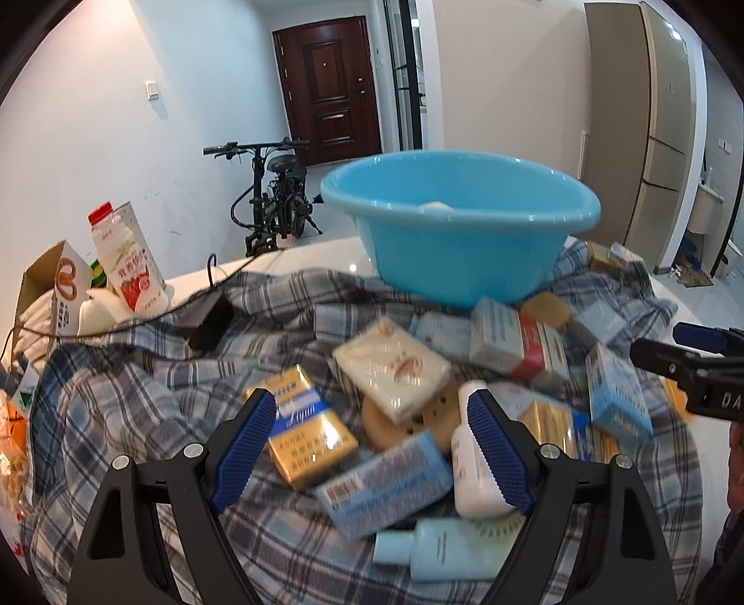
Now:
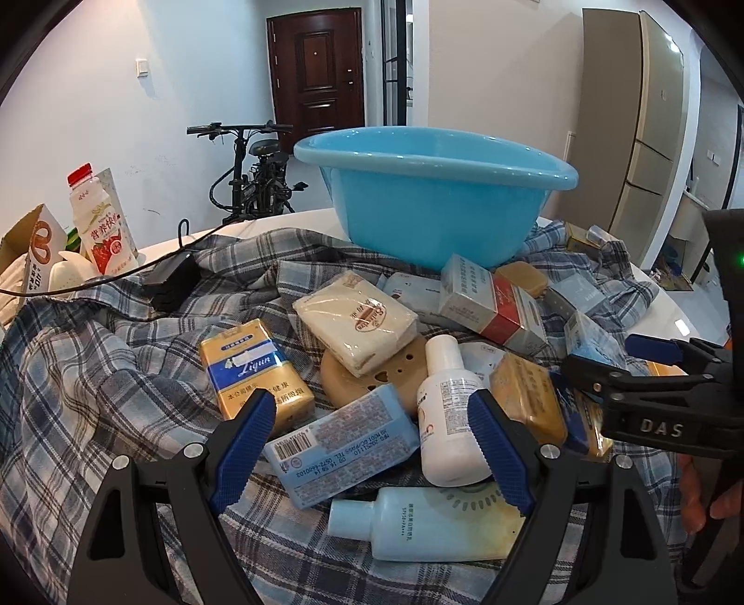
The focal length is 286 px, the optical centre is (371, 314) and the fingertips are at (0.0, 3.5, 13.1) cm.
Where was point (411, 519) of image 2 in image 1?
[444, 545]
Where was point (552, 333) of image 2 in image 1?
[574, 364]
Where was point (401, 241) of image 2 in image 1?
[430, 280]
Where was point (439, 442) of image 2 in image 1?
[470, 485]
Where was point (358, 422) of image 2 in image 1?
[399, 467]
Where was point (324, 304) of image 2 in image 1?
[364, 356]
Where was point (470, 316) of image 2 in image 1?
[499, 362]
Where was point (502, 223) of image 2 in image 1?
[527, 262]
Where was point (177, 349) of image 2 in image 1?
[221, 395]
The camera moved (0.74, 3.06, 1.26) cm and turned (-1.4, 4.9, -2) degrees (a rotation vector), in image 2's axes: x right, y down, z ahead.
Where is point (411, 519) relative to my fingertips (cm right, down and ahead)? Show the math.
Match in image 1: (444, 545)
Lens distortion: too large to triangulate
Estimated depth ≈ 11.3 cm
Right of the camera ≈ 2.0 cm
Down from the camera ≈ 10.0 cm
Offset = (right, down, depth) - fingertips = (2.0, 10.0, 11.3) - (0.0, 3.5, 13.1) = (2.0, 6.5, -1.8) cm
Between the fingers? no
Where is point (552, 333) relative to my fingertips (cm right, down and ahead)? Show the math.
Match in image 1: (574, 364)
Lens distortion: too large to triangulate
Estimated depth ≈ 21.6 cm
Right of the camera ≈ 16.0 cm
Down from the camera ≈ 1.7 cm
Offset = (right, down, depth) - fingertips = (16.0, 1.7, 21.6) - (0.0, 3.5, 13.1) = (16.0, -1.8, 8.5) cm
Between the fingers? no
